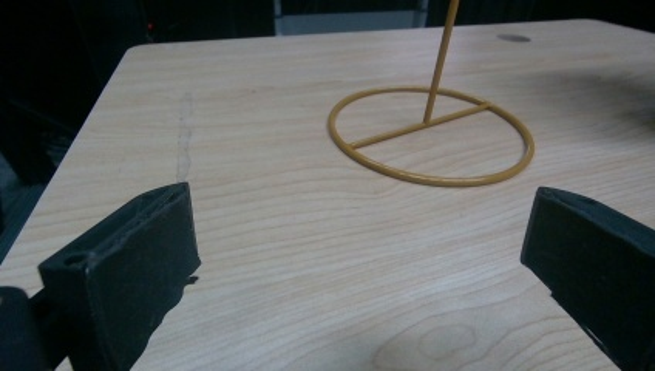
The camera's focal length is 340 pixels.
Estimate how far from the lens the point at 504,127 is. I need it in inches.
The point at 504,127 sits about 11.0 inches away.
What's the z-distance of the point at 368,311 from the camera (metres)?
About 0.142 metres from the camera.
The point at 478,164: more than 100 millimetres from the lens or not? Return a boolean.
true
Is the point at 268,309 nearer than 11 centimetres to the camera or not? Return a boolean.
false
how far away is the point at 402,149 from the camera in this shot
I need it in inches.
Approximately 9.8 inches.
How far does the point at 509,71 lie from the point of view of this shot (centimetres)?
Around 39.1 centimetres.
